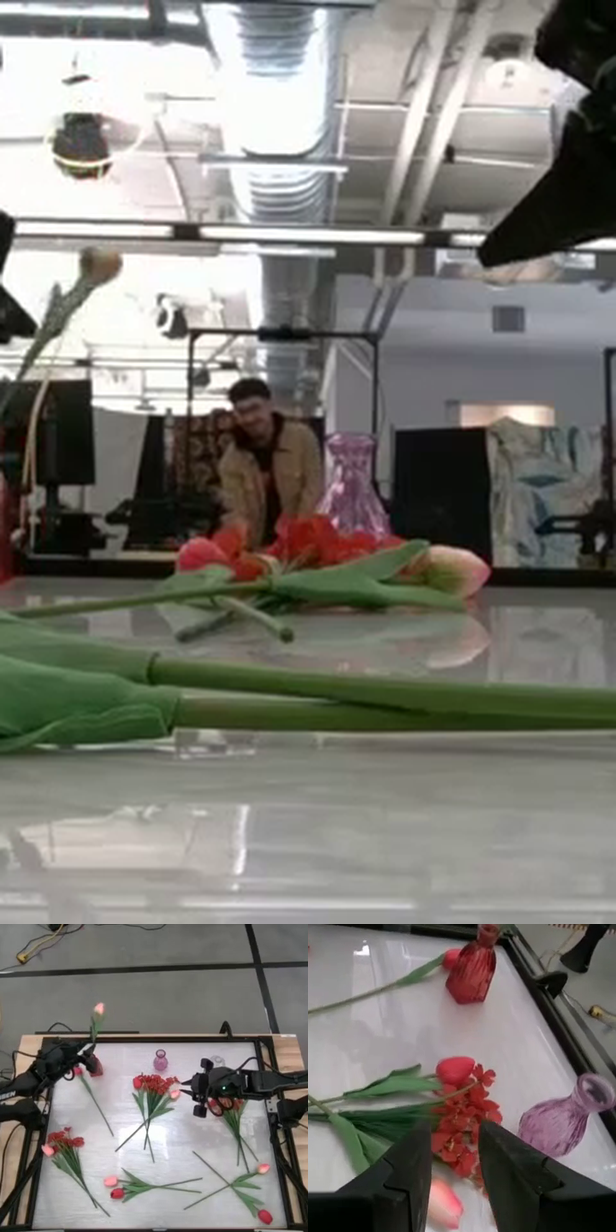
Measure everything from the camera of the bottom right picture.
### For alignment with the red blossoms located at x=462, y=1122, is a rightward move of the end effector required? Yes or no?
Yes.

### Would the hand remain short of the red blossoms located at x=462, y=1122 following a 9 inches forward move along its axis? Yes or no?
No.

